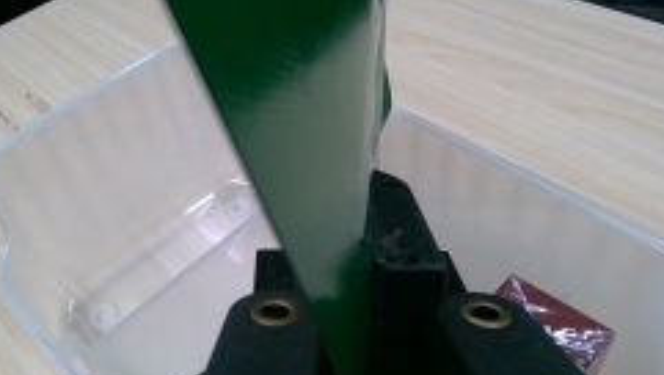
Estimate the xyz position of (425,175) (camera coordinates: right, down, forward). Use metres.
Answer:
(0.035, -0.005, 0.229)

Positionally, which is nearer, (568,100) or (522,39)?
(568,100)

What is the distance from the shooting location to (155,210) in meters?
0.30

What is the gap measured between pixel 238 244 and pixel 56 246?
0.10 m

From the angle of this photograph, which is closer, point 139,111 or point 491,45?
point 139,111

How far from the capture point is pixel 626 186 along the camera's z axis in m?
0.32

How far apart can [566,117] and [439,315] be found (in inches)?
12.20

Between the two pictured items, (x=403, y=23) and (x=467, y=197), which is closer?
(x=467, y=197)

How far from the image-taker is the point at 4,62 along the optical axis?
441 mm

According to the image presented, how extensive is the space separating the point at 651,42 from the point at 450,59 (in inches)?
4.93

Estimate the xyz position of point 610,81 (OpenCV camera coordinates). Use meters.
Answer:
(0.166, -0.064, 0.370)

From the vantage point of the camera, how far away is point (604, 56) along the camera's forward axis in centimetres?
38.6

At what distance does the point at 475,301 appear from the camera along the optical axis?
0.07 m

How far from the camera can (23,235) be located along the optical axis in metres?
0.25

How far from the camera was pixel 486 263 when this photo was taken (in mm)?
233

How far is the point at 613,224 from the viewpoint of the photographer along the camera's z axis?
0.18 meters

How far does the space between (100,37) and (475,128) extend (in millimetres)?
294

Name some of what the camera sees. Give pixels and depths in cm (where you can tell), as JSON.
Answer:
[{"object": "container", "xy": [61, 202], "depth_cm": 25.9}, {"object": "dark red packet", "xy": [560, 323]}, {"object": "green packet", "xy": [296, 48]}]
